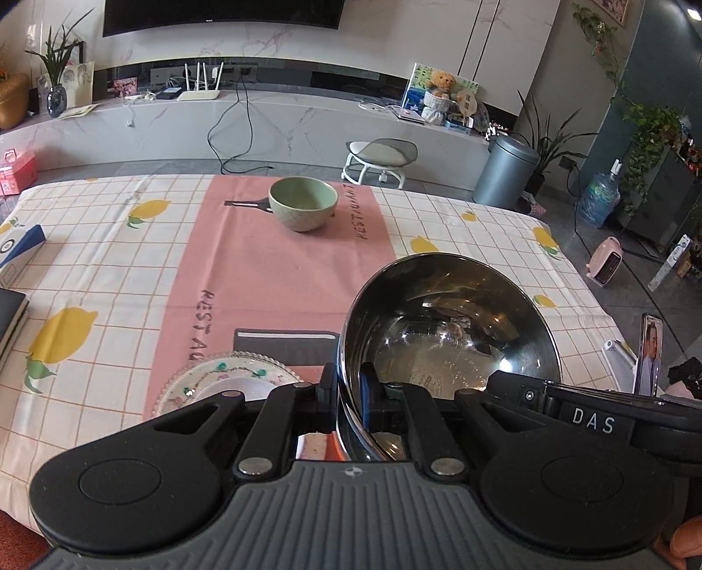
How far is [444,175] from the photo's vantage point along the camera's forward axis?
1.601 meters

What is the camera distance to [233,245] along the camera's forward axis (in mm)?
406

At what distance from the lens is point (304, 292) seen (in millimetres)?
377

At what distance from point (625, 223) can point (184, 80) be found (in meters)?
3.197

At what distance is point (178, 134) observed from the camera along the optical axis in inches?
48.89

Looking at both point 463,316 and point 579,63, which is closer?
point 463,316

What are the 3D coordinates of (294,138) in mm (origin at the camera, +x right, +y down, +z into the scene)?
(-264, -711, 1373)

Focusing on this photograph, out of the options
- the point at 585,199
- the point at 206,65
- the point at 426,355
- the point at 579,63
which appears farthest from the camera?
the point at 585,199

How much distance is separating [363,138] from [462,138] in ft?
1.674

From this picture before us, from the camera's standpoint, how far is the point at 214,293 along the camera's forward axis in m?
0.346

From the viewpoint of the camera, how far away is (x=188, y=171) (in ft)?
4.160

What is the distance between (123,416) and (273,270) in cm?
24.2

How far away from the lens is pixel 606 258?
126.5 centimetres

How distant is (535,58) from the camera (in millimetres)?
1304

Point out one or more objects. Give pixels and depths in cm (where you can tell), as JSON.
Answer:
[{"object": "large steel bowl", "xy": [448, 332], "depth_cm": 19.2}, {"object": "plate", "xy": [211, 381], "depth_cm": 26.3}, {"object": "small bowl", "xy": [302, 203]}, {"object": "table", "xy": [482, 236], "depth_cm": 55.9}]

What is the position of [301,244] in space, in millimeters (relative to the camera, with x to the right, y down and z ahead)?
(-68, -66, 435)

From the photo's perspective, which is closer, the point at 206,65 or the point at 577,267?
the point at 206,65

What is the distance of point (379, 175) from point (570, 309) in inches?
48.25
